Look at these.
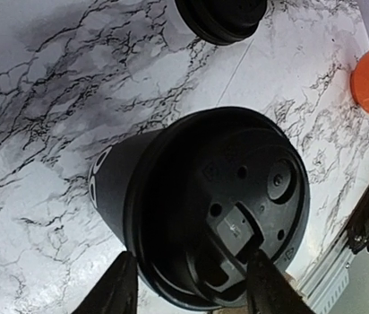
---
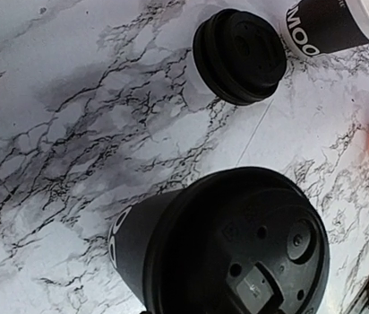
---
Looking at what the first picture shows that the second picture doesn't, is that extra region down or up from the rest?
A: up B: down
B

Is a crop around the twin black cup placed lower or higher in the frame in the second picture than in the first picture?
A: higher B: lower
B

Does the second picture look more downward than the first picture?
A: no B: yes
A

